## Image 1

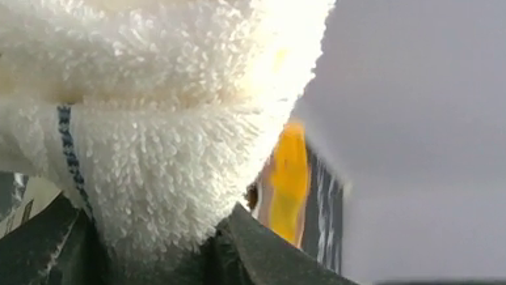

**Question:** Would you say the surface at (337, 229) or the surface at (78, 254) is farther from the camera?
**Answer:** The surface at (337, 229) is further.

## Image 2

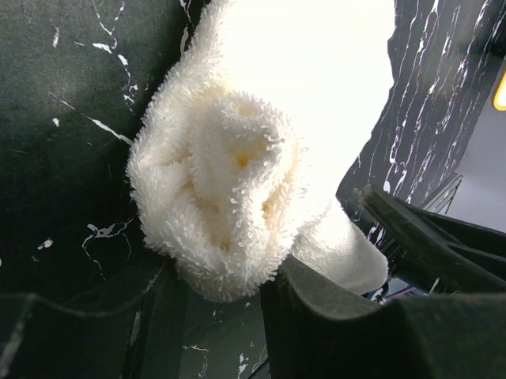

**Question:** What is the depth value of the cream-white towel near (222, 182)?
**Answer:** 10 centimeters from the camera.

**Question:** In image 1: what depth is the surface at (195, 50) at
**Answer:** Looks like 8 centimeters.

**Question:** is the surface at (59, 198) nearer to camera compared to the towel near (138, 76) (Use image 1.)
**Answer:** no

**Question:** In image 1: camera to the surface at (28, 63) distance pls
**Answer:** 9 centimeters or so.

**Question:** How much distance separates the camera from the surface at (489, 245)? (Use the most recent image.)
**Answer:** Around 17 centimeters.

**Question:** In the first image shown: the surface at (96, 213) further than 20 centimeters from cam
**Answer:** no

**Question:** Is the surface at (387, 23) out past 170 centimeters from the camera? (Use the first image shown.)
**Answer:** no

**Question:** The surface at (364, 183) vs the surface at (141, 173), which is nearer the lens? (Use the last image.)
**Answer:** The surface at (141, 173) is in front.

